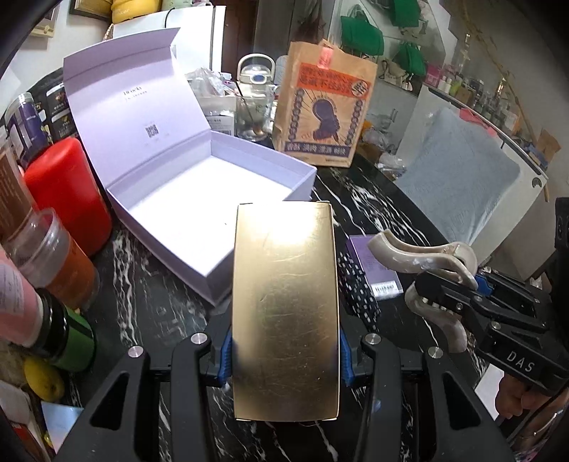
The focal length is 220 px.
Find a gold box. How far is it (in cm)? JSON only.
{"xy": [285, 347], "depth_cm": 7.9}
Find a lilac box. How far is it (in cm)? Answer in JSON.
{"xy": [384, 283], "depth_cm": 23.9}
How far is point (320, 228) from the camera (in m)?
0.10
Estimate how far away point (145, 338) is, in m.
0.18
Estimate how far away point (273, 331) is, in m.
0.08
